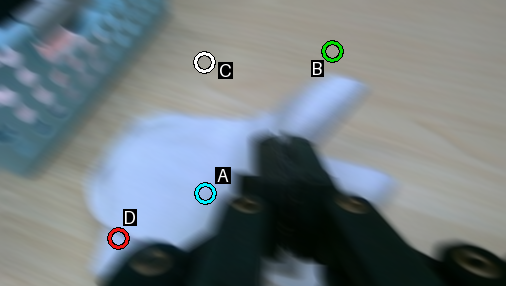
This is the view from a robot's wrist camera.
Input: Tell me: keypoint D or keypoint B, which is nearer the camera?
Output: Keypoint D.
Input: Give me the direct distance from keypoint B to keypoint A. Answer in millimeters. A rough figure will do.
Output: Approximately 164mm.
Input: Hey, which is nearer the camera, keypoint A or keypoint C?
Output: Keypoint A.
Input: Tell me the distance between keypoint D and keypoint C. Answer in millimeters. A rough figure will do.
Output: Approximately 149mm.
